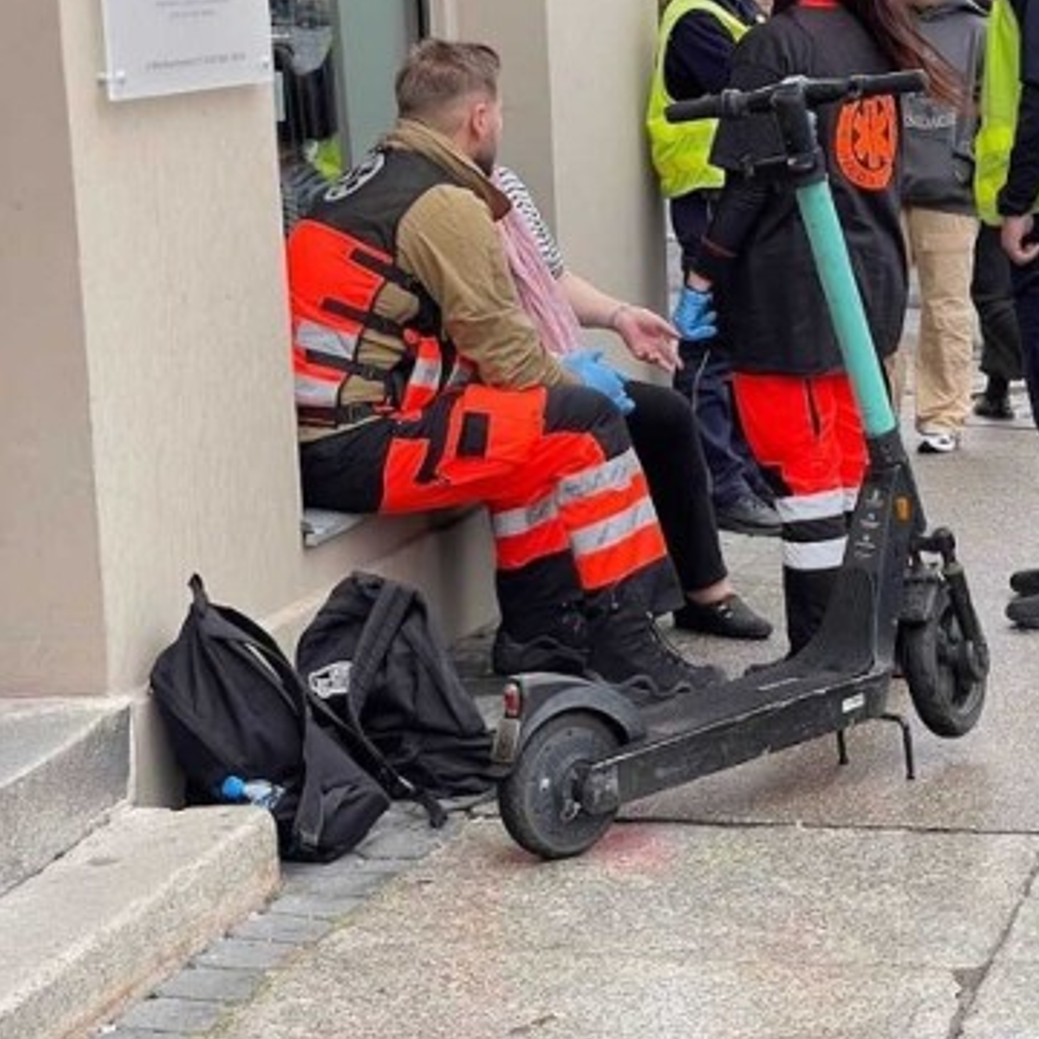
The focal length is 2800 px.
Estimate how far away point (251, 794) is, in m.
5.27
